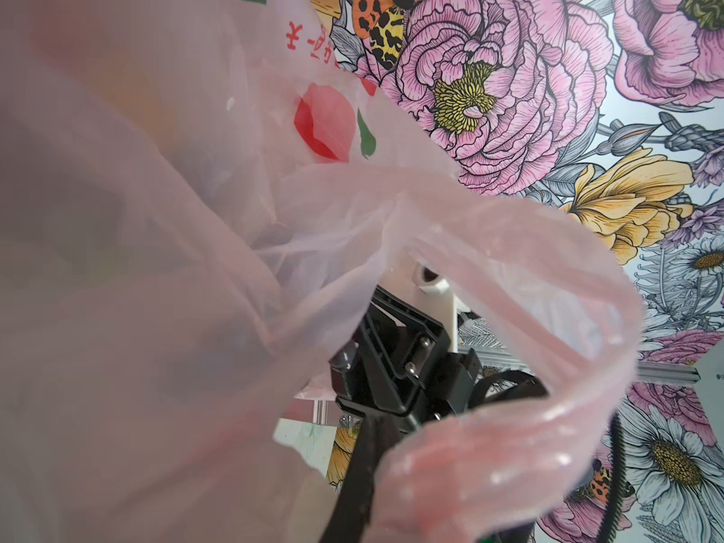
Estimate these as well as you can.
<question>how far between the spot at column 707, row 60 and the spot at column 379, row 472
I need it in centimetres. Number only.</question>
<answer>59.1</answer>
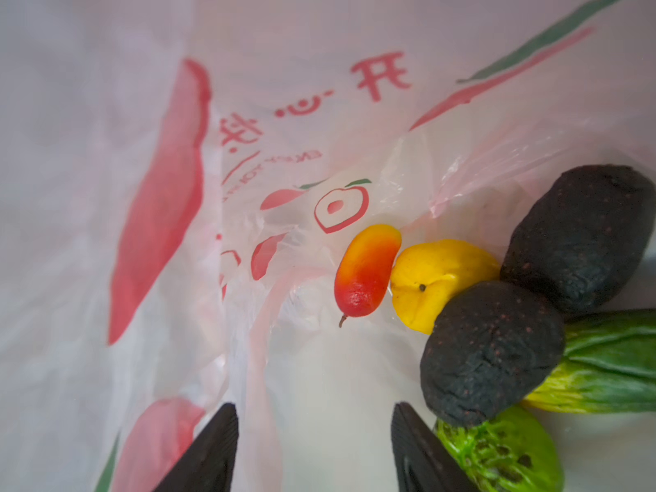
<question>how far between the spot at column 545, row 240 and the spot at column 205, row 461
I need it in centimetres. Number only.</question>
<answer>18.7</answer>
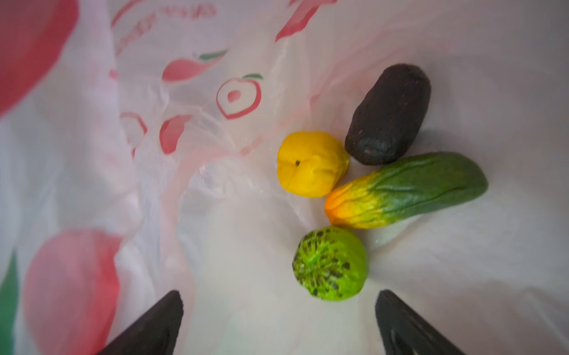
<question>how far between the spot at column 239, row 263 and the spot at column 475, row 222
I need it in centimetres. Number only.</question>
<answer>30.6</answer>
